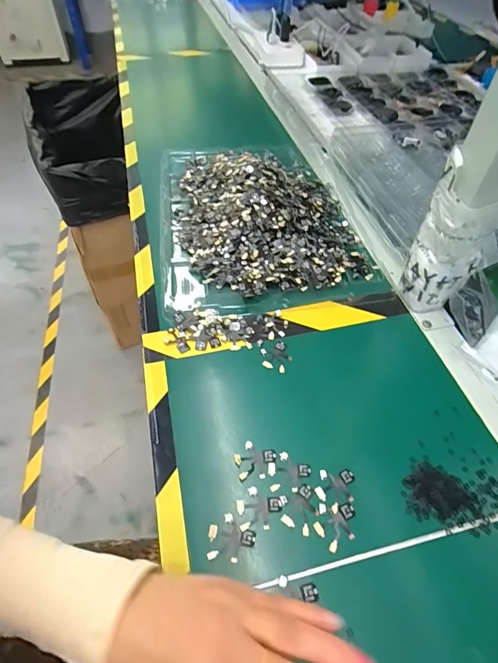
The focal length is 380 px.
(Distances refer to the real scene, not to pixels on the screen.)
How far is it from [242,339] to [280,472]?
0.474 ft

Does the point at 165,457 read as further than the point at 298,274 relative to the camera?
No

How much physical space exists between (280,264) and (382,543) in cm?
31.0

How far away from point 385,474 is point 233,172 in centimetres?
45.9

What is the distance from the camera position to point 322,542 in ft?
0.948

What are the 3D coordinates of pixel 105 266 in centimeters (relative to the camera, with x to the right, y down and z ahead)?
(-41.0, -18.6, 109.1)

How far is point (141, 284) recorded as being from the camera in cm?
46.0

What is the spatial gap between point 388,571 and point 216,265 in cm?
35.1

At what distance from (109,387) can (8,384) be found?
0.340m

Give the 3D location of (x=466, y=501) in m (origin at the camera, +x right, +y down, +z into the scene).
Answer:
(0.176, 0.138, 0.310)

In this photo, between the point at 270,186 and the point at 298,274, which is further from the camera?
the point at 270,186

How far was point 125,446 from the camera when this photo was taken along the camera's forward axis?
3.703 ft

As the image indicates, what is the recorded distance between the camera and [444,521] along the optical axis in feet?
0.986

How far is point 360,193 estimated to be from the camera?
1.823ft

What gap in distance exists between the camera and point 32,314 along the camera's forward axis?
147.3 cm

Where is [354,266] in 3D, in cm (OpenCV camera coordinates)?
(13.4, -8.3, 48.4)

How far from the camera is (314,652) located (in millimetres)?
201

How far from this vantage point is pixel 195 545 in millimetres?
287

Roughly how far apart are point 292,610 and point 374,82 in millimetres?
996

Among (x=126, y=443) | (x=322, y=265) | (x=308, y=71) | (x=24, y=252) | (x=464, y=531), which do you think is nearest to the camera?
(x=464, y=531)

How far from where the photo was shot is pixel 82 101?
125.0 centimetres

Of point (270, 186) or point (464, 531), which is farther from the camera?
point (270, 186)

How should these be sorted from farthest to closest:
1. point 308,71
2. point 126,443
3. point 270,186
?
1. point 126,443
2. point 308,71
3. point 270,186
